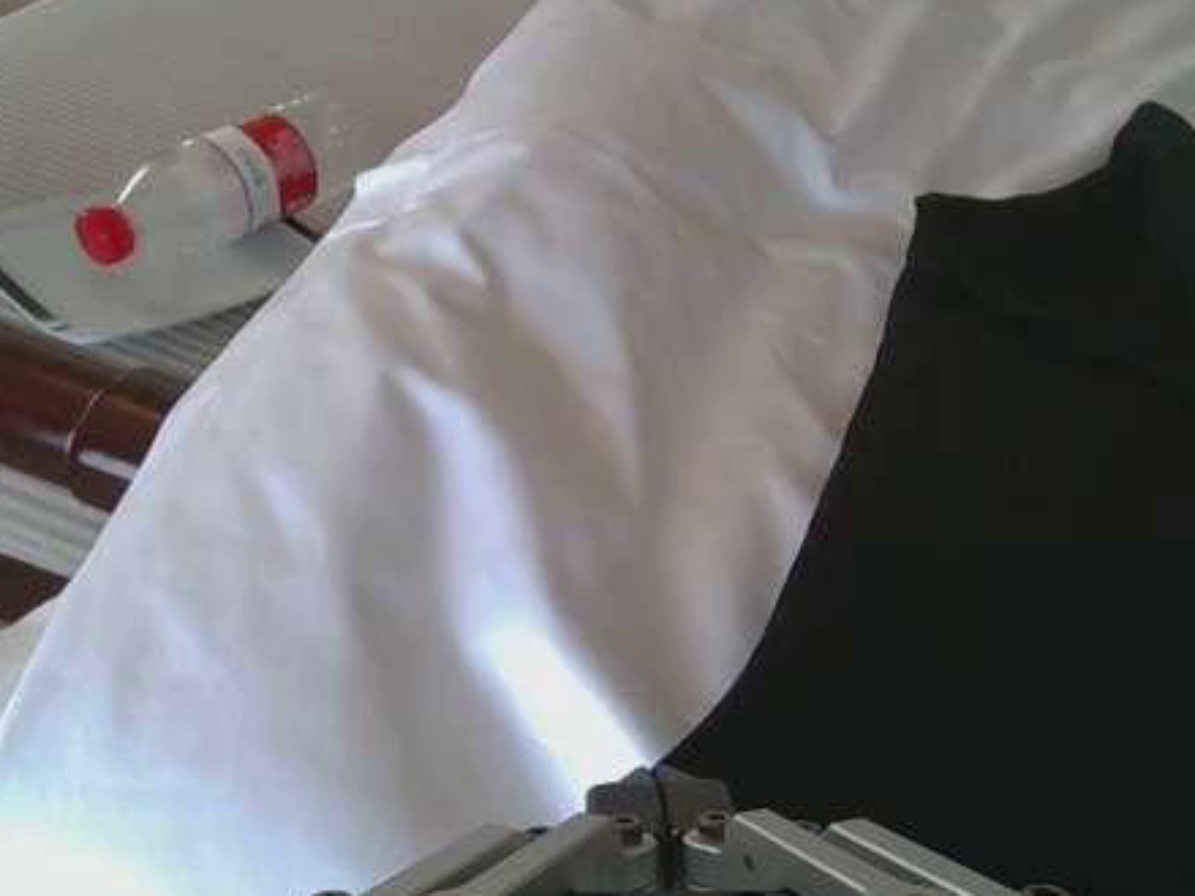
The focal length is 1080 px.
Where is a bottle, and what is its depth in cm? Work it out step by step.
Location: (213, 183)
Edges: (191, 141), (245, 232)
Size in pixels = sqrt((245 - 191)**2 + (232 - 141)**2) = 106 px
Real size ~ 6.2 cm
Depth = focal length * real size / size in pixels = 1080 * 6.2 / 106 = 63.2 cm
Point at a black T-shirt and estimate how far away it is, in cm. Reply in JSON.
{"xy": [1136, 595], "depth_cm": 39.4}
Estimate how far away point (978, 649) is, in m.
0.359
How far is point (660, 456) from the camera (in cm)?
38.3
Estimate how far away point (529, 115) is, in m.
0.458
